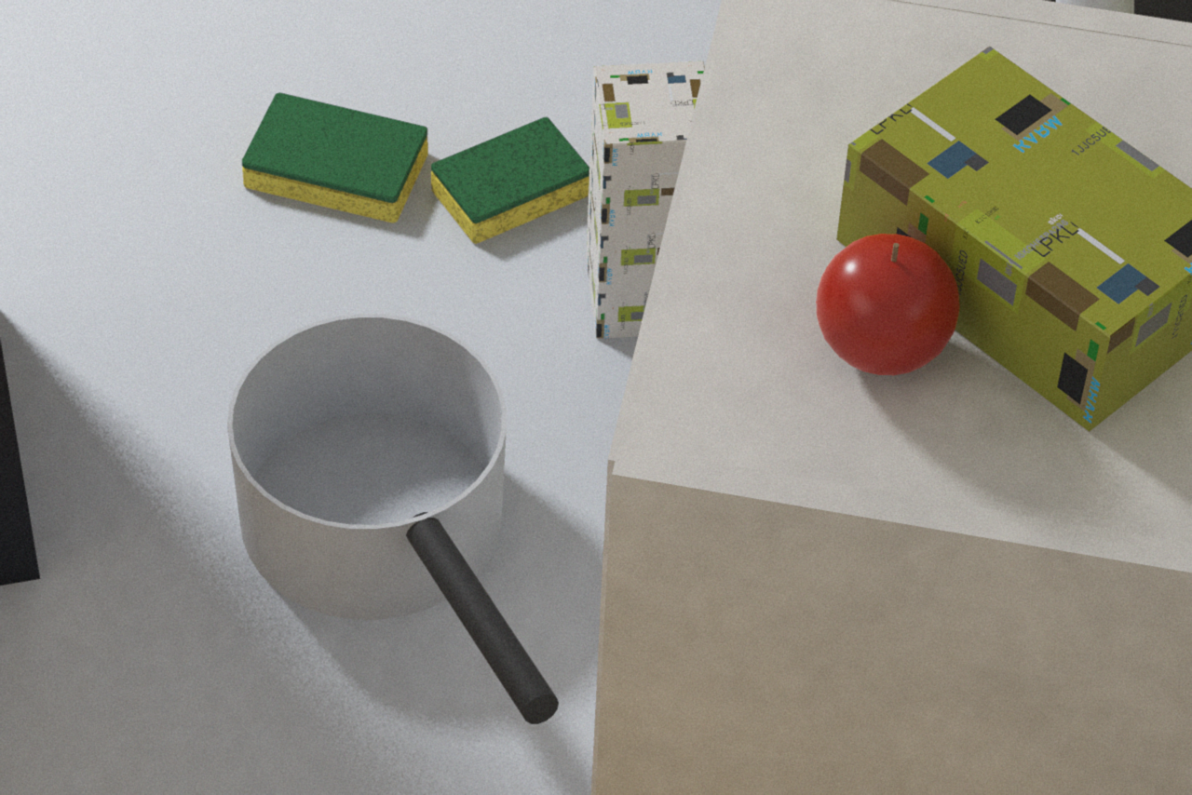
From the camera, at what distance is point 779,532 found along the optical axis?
1.50 m

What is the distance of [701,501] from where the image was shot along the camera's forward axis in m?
1.49

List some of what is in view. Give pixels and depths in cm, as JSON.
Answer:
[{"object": "box", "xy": [633, 181], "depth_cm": 208.7}]

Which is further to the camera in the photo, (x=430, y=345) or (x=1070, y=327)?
(x=430, y=345)

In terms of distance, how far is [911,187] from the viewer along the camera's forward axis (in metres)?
1.52

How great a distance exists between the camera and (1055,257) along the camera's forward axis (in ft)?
4.89

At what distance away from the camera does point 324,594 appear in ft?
6.67

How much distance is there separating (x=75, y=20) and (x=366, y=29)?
20.7 centimetres

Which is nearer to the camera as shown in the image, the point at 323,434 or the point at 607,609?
the point at 607,609

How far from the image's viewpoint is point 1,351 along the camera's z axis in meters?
1.90

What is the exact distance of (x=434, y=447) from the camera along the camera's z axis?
6.997 ft

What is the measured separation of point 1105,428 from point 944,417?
0.07m

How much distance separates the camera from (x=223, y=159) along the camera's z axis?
229.6cm

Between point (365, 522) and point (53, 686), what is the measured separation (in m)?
0.22

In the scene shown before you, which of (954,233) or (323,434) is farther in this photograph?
(323,434)

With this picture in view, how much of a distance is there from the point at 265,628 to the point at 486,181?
379 mm

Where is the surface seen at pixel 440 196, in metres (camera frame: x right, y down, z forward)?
(-0.106, -0.137, 2.268)

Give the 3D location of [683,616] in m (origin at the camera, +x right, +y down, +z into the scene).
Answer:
(0.041, 0.103, 1.560)
